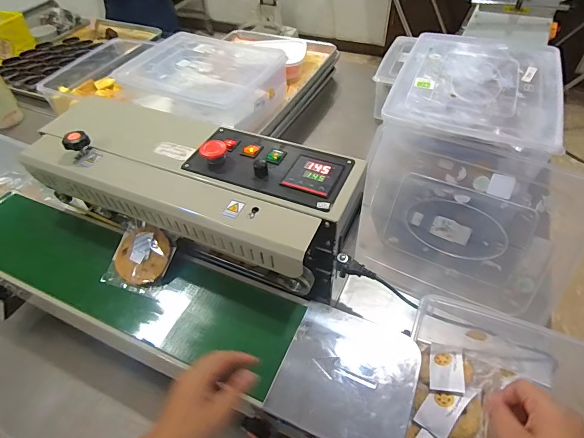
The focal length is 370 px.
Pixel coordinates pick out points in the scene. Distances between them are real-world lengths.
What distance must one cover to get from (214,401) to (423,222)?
473mm

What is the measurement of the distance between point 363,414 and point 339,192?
268 mm

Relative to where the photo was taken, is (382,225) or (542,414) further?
(382,225)

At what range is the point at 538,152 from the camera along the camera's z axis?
585 millimetres

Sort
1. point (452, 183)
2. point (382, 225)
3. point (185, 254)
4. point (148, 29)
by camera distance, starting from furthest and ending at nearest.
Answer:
point (148, 29), point (382, 225), point (452, 183), point (185, 254)

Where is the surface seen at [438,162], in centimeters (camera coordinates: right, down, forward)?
(24.8, -9.6, 62.8)

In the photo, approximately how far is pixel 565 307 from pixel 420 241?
123.7 centimetres

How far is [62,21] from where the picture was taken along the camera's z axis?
1.541 metres

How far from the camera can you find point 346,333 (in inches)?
19.03

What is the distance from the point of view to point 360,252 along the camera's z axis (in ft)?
2.343

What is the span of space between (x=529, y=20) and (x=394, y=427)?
1.926 m

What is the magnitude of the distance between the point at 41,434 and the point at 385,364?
0.503 m

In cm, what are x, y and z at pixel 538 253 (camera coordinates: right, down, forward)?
(38.9, 5.4, 58.6)

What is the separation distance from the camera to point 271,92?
0.932 meters

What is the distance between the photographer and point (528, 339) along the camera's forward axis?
62.9 centimetres

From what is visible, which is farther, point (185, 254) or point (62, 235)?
point (62, 235)

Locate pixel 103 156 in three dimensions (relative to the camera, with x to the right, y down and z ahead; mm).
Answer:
(-298, -100, 579)

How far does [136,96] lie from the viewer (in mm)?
968

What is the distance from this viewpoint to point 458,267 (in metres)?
0.641

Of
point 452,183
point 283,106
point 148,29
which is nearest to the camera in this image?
point 452,183

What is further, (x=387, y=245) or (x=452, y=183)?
(x=387, y=245)

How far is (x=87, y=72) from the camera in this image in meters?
1.240

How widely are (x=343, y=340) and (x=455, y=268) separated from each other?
0.284m
